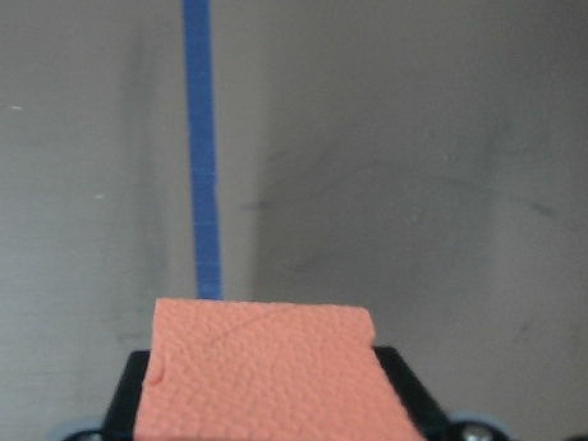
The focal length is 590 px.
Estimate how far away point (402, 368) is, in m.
0.13
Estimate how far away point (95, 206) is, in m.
0.23
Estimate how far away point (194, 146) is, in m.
0.22
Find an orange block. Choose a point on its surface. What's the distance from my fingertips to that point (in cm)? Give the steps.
Where the fingertips would meet: at (261, 379), depth ≈ 16.0 cm
Orange block: at (256, 386), depth ≈ 12.0 cm
Ahead = object depth − fingertip depth = 12.0 − 16.0 = -4.0 cm
Right of the fingertips ≈ -0.4 cm
Down from the fingertips ≈ -1.3 cm
Total distance = √(ahead² + right² + down²) = √((-4.0)² + (-0.4)² + (-1.3)²) = 4.2 cm
